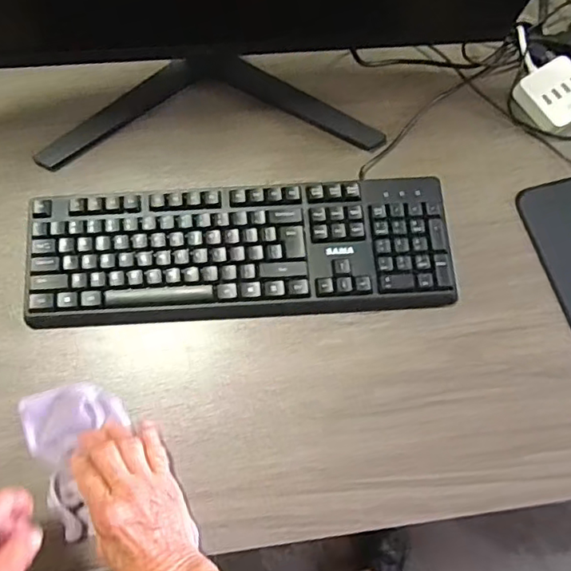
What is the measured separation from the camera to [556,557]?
47.89 inches

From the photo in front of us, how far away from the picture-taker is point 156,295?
549 millimetres

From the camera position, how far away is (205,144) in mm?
625

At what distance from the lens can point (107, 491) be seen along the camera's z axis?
18.40 inches

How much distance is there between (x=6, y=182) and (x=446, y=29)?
51.2 centimetres

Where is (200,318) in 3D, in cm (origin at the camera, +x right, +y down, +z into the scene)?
(-8.7, 3.3, 55.6)

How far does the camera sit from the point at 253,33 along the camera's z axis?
711mm

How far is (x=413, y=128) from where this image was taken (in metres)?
0.629

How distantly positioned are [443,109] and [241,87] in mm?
236

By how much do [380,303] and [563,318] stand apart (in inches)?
7.41

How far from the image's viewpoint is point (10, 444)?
1.678 ft

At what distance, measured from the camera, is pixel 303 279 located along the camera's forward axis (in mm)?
561

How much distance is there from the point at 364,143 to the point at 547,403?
0.321 m

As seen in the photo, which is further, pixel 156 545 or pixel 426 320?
pixel 426 320

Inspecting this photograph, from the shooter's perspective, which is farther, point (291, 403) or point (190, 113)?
point (190, 113)

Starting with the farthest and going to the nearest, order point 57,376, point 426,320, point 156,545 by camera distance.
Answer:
point 426,320
point 57,376
point 156,545

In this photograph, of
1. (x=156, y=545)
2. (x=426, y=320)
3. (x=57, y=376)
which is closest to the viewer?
(x=156, y=545)

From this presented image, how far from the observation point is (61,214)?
0.557 meters

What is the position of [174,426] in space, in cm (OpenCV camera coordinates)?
(-10.7, 13.5, 53.4)

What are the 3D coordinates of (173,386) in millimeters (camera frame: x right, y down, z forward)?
(-110, 98, 543)

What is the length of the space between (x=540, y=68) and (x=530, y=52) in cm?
2.7

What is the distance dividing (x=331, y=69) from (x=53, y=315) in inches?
16.18

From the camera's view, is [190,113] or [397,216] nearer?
[397,216]
